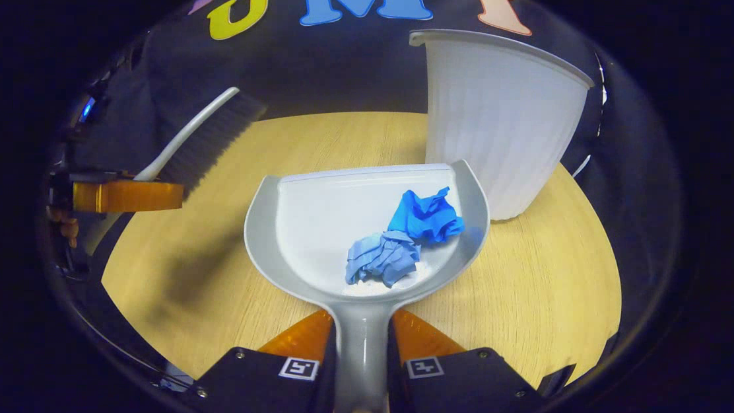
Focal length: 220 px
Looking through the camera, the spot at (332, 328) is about 102 mm away.
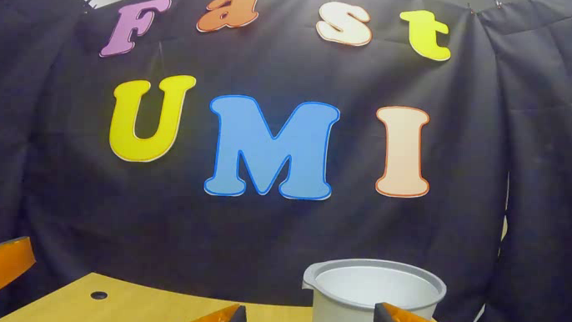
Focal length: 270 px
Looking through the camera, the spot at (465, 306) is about 624 mm away.
